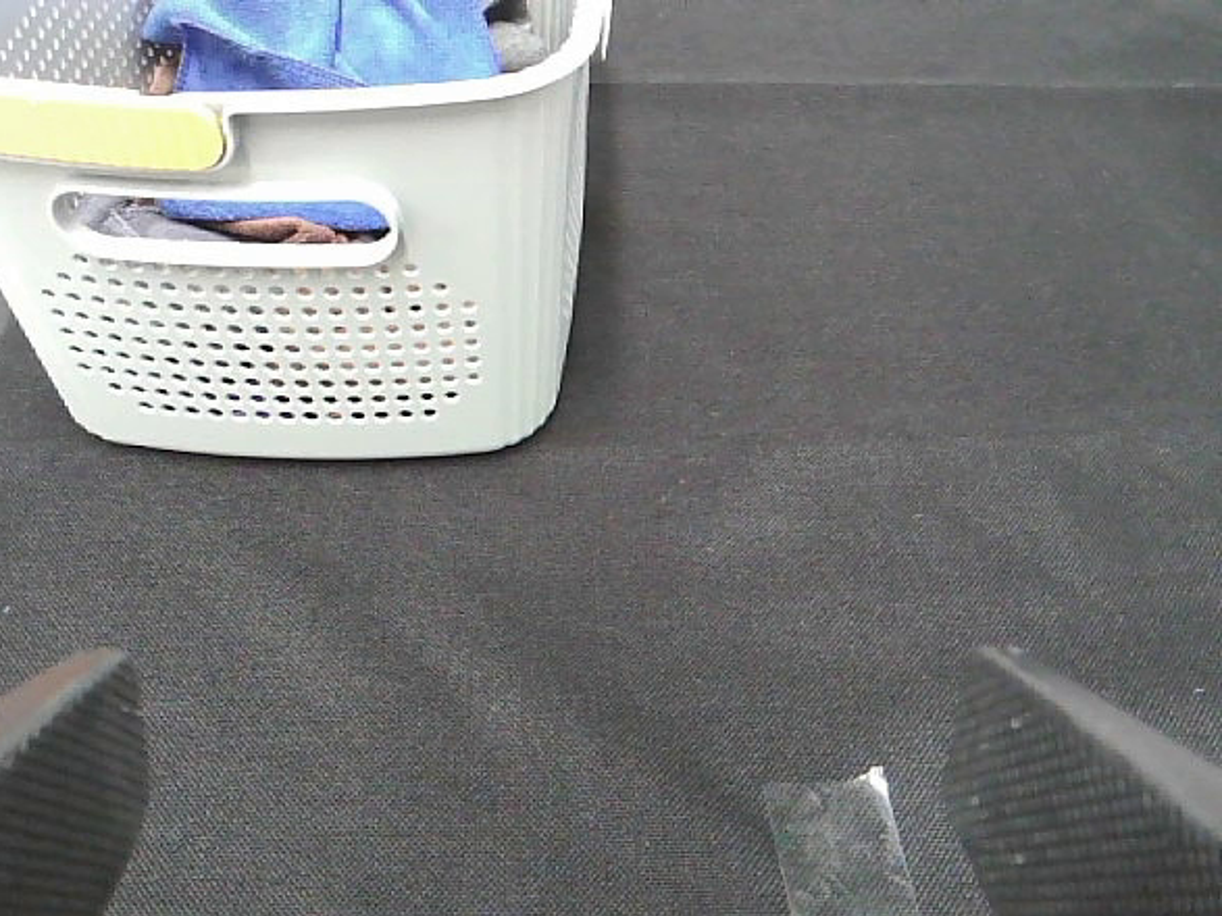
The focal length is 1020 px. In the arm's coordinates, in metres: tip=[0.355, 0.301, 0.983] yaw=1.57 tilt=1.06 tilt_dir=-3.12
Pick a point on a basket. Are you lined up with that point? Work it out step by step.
Basket: pixel (309, 313)
Going straight down, the gripper lands: below the picture
Gap right in the picture ≈ -0.093 m
Gap up in the picture ≈ 0.240 m
Picture right, in the arm's axes = (cos(yaw), sin(yaw)) = (cos(1.57), sin(1.57)) = (0.001, 1.000)
Picture up, in the arm's axes = (-sin(yaw), cos(yaw)) = (-1.000, 0.001)
Move = gap right × picture right + gap up × picture up = -0.093 × (0.001, 1.000) + 0.240 × (-1.000, 0.001) = (-0.240, -0.093) m
Target = tip + move = (0.355, 0.301) + (-0.240, -0.093) = (0.115, 0.208) m
Distance to move = √((-0.240)² + (-0.093)²) = 0.257 m
Lined up (within 0.02 m)? 0.257 ≥ 0.02, so no
